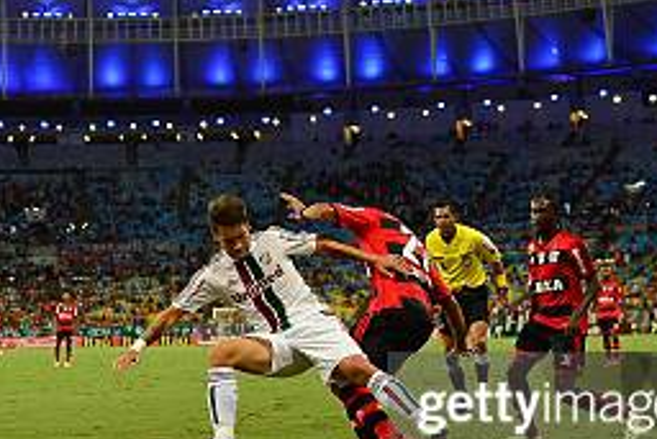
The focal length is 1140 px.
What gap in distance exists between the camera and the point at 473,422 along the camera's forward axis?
8.39 metres

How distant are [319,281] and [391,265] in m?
49.3

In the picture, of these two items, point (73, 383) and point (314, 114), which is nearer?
point (73, 383)

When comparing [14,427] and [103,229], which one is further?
[103,229]

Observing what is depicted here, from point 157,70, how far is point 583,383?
59.0 meters

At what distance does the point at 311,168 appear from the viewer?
233 feet

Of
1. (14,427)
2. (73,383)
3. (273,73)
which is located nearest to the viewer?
(14,427)

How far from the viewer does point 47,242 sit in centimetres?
6462

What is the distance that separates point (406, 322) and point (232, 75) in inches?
2472

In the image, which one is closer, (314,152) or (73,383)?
(73,383)

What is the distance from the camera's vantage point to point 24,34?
66.4m

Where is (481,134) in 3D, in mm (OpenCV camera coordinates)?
(9327, -5191, 71488)

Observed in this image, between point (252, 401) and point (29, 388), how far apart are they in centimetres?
554

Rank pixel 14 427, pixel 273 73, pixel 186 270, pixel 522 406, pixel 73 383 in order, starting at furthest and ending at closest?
pixel 273 73 → pixel 186 270 → pixel 73 383 → pixel 14 427 → pixel 522 406

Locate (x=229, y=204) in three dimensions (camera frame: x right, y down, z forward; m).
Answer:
(-0.72, -0.11, 8.30)

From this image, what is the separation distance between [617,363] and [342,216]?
8.91m

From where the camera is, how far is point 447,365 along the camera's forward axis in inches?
495

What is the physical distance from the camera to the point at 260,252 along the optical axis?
8412mm

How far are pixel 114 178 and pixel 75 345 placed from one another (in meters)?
25.0

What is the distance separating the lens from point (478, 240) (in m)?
12.3

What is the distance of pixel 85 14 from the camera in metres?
68.2

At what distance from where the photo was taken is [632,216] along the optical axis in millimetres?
61625

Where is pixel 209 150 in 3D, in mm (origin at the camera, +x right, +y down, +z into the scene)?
(-7698, -4447, 73304)
